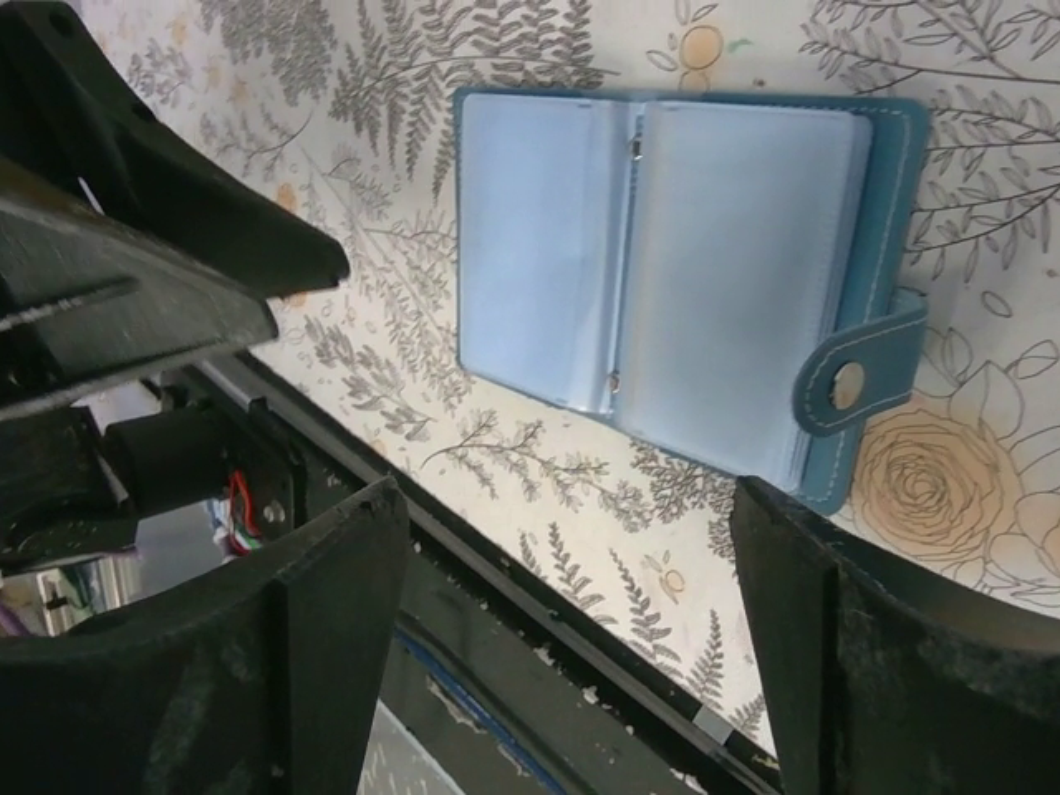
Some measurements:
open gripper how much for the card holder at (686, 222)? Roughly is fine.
around 10 centimeters

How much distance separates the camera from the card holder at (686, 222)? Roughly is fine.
around 19 centimeters

